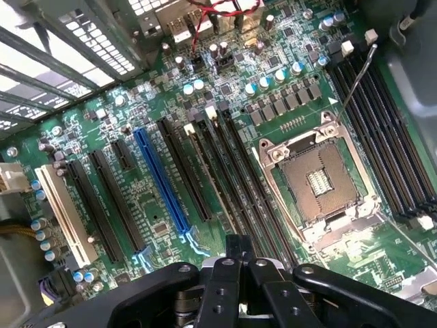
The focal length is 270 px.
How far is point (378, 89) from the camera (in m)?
0.216
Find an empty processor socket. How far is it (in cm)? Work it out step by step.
Pixel: (319, 183)
Edge pixels: (299, 135), (341, 235)
Apparent span = √((341 - 299)² + (235 - 135)²) = 108 px
Real span ≈ 8.6 cm
Distance from the camera = focal length · real span / apparent span = 270 · 8.6 / 108 = 21.5 cm
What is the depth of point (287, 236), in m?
0.222
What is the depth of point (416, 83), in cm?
20.5
